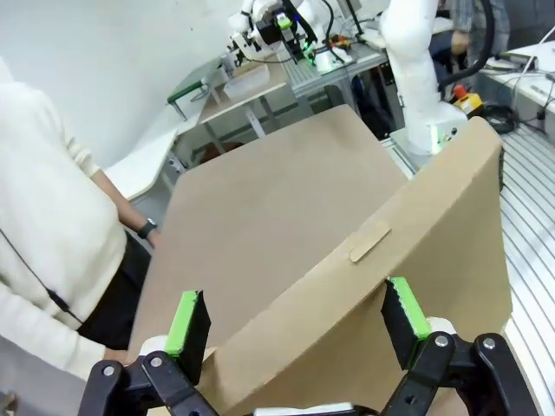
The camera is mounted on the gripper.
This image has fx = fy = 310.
Compute the depth of point (101, 208) in camera coordinates.
A. 3.21 m
B. 1.46 m
C. 0.66 m
=> C.
What distance separates point (101, 208) from point (220, 170)?
A. 0.36 m
B. 0.17 m
C. 0.08 m
=> A.
How far is point (310, 227) from me, looking through this camera?
A. 0.31 m
B. 1.04 m
C. 0.57 m
D. 0.17 m
=> C.
Which is nearest the camera out of point (329, 112) and point (278, 76)?
A. point (278, 76)
B. point (329, 112)
=> B.
how far away is point (220, 170) from the camera in this shot
A. 0.89 m
B. 0.14 m
C. 0.48 m
D. 0.26 m
=> A.
Give me the direct distance from point (310, 227) to point (278, 76).
A. 0.71 m
B. 0.34 m
C. 1.48 m
=> C.
